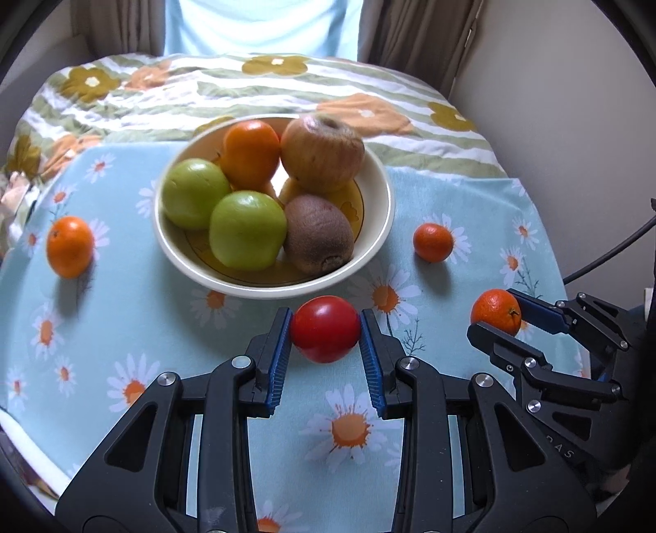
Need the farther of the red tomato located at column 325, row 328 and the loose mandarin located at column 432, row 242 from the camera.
the loose mandarin

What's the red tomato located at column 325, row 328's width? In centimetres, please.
3.0 centimetres

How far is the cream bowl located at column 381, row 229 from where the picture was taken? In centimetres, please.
18.0 centimetres

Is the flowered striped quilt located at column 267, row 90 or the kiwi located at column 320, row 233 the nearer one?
the kiwi

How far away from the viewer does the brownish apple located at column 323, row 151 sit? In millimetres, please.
175 millimetres

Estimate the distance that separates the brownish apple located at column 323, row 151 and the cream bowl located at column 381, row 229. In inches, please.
2.8 inches

